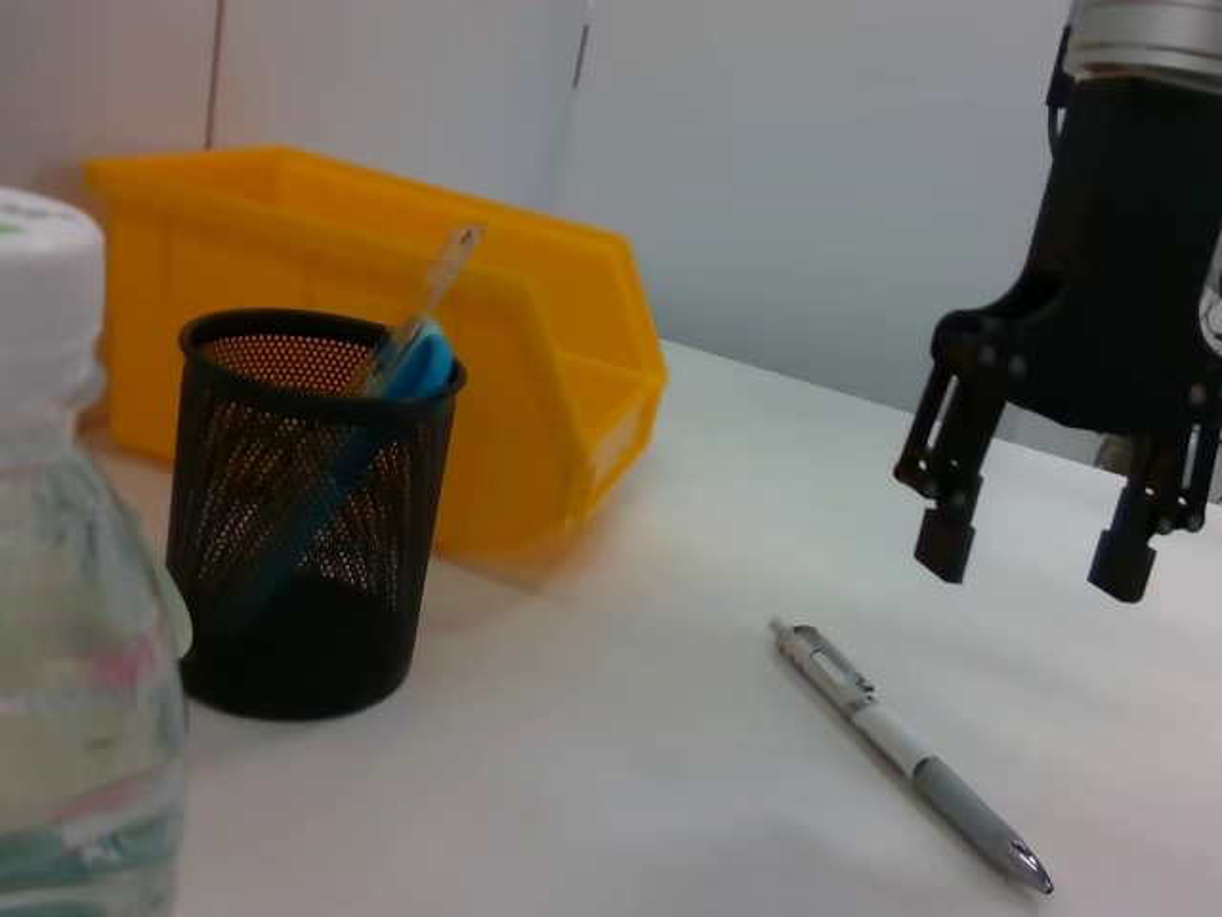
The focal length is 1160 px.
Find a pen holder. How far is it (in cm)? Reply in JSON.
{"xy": [308, 482], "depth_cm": 32.0}
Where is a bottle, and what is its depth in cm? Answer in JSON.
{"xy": [90, 692], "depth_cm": 13.7}
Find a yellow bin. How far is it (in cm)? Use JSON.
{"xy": [545, 319], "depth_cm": 42.3}
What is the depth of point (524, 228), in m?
0.55
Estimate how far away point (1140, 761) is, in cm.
43.4
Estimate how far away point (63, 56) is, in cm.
44.8
